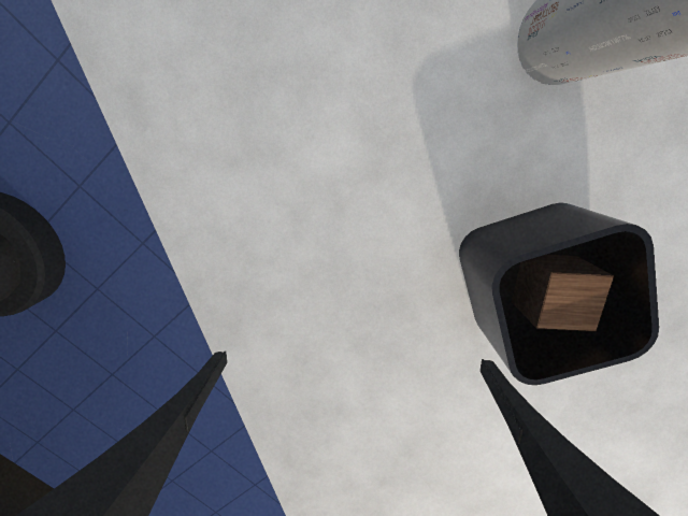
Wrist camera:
Query: From the camera, how far is the cube at x=561, y=292 in mm?
Result: approx. 232 mm
Query: From the camera, how far is the bin at x=559, y=347 in mm?
Result: approx. 249 mm
Query: From the camera, how far is the point at x=296, y=425 in mm?
Result: approx. 322 mm
Query: From the camera, how far is the can at x=599, y=37 in mm?
Result: approx. 156 mm
